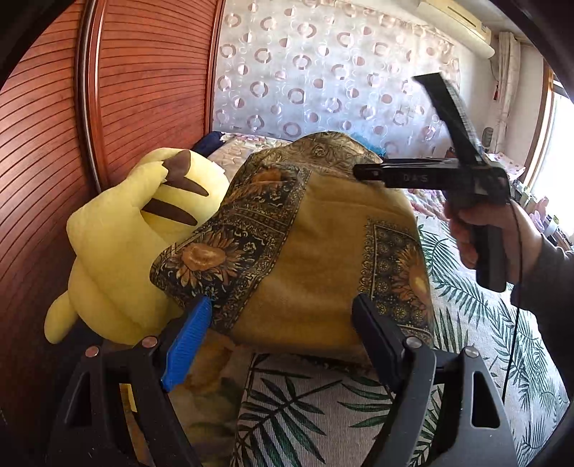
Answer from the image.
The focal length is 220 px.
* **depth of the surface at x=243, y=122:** 1.7 m
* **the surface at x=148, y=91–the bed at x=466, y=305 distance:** 0.8 m
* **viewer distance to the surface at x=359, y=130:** 1.6 m
